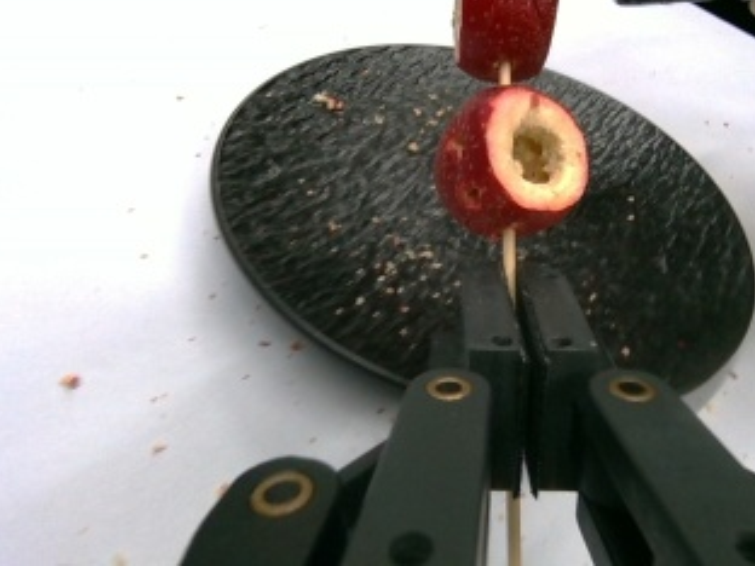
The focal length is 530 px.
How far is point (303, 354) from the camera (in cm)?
16.1
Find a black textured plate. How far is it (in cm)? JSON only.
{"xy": [349, 245], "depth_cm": 17.8}
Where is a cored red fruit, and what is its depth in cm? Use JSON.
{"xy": [509, 165], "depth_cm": 8.9}
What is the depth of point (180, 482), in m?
0.130
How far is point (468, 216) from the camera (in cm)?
9.5
